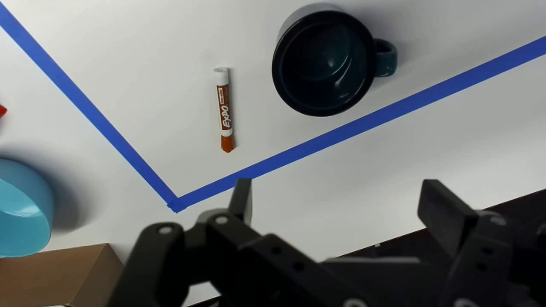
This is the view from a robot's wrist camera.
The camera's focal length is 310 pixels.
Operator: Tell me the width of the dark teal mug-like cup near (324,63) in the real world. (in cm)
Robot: ~10.1 centimetres
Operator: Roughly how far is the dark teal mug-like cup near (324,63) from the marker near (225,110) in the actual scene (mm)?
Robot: ~140 millimetres
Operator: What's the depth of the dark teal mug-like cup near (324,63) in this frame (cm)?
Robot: ~37.8 centimetres
